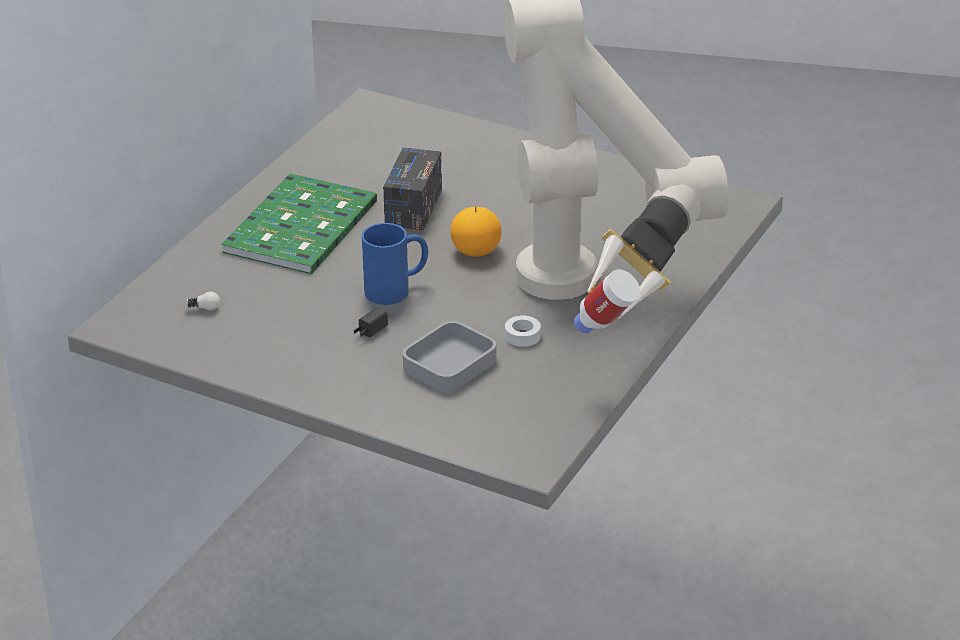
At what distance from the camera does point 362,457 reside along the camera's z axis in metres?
4.20

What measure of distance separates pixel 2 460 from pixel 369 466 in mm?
712

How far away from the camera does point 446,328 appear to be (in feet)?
10.54

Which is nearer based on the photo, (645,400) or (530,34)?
(530,34)

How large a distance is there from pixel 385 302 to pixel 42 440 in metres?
0.61

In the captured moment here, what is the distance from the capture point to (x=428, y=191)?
11.373ft

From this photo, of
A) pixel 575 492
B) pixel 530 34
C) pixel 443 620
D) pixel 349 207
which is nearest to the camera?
pixel 530 34

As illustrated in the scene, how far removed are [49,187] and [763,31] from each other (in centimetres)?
262.9

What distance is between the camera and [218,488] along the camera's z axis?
399.3 cm

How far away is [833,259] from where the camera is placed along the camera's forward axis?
4752mm

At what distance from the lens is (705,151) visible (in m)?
5.13

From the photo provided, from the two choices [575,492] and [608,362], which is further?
[575,492]

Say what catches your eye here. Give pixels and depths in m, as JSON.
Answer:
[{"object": "bulb", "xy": [205, 301], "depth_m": 3.271}, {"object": "box", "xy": [413, 188], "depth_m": 3.431}]

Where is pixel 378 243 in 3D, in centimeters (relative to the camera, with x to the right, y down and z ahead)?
(-15.5, -11.6, 330.8)

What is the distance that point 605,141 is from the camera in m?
5.18

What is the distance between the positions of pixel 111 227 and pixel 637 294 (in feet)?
3.04

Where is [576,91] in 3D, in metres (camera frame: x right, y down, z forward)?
(0.142, -0.336, 3.197)

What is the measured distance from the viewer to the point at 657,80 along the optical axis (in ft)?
17.78
